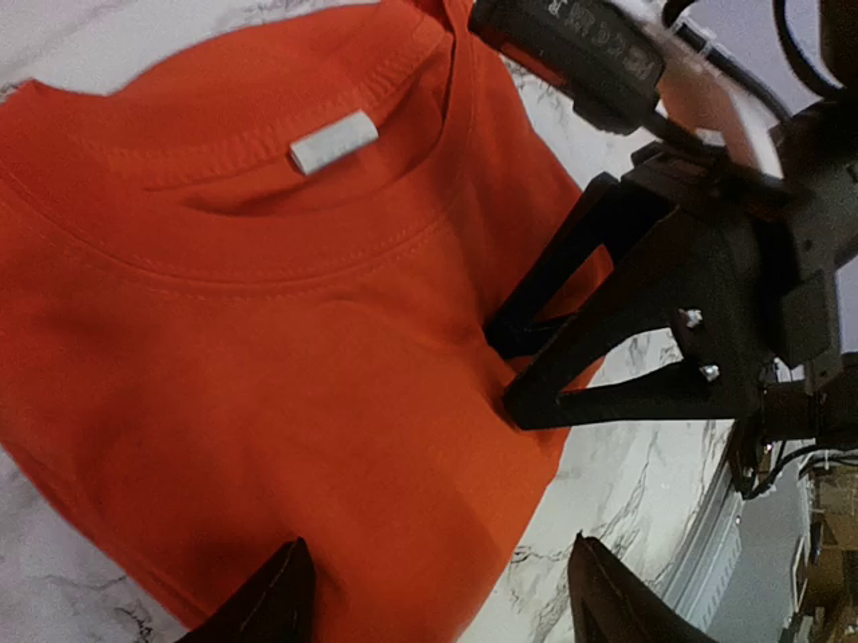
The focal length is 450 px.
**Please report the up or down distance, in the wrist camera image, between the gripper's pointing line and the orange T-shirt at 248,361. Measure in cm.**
up by 3.0 centimetres

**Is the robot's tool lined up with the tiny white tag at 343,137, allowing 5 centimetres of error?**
no

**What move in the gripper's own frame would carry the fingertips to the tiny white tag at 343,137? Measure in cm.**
left by 3.4 centimetres, up by 8.7 centimetres and forward by 9.8 centimetres

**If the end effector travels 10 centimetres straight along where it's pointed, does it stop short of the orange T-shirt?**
no

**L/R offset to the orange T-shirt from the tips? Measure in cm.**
left by 5.3 centimetres

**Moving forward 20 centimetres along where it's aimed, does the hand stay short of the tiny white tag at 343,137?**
no

